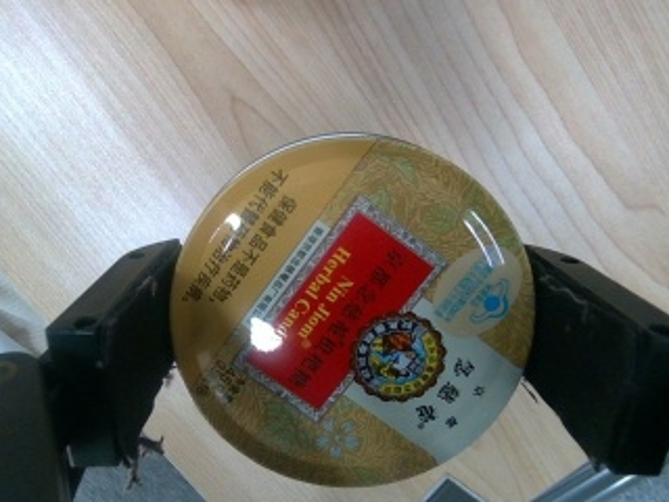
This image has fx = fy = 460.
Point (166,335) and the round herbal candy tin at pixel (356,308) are 3.8cm apart.
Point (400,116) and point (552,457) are 18.7cm apart.
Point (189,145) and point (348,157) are 13.1cm apart.
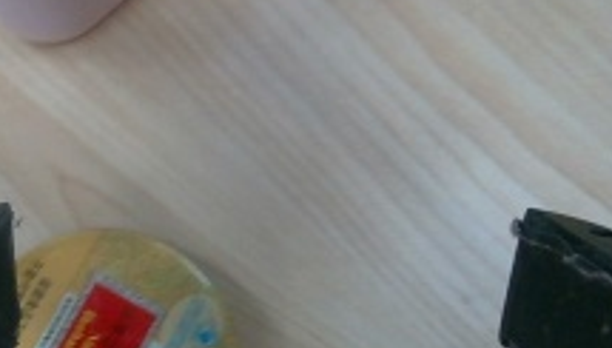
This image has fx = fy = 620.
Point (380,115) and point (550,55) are 6.3cm apart.
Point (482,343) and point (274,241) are 7.0cm apart.
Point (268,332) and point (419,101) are 8.7cm apart.
